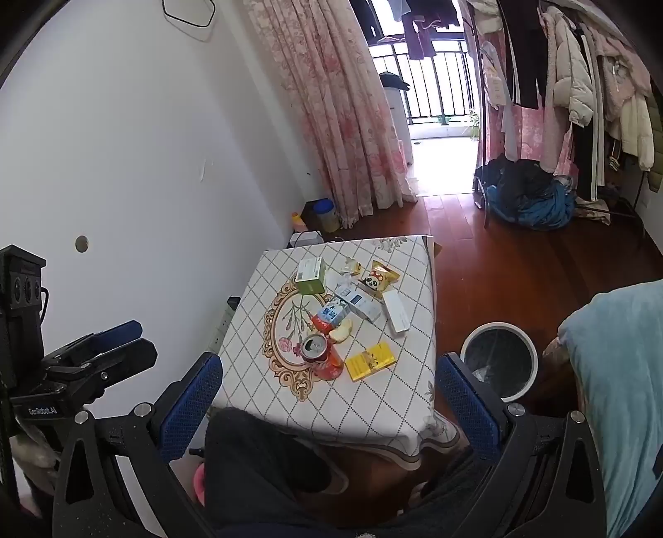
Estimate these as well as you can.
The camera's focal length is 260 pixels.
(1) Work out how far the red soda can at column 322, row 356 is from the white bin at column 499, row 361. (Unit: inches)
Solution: 25.4 inches.
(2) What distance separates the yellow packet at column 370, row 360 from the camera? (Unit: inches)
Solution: 20.2 inches.
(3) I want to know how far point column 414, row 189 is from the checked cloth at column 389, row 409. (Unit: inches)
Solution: 63.4 inches.
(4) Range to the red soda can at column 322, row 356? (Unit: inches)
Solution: 17.7 inches.
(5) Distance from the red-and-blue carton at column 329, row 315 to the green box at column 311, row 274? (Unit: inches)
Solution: 5.2 inches.
